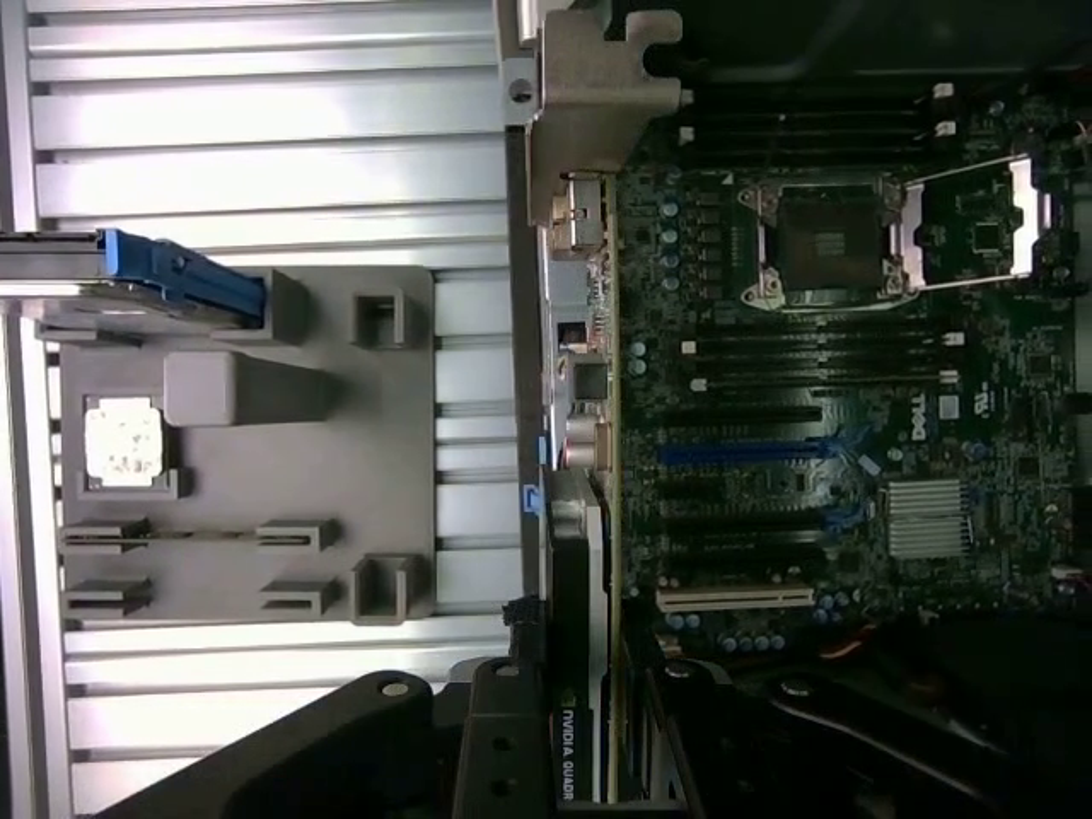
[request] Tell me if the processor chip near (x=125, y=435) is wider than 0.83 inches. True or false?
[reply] True.
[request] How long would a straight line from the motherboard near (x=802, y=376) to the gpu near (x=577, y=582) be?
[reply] Around 11.2 inches.
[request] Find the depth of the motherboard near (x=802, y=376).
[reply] Around 14.9 inches.
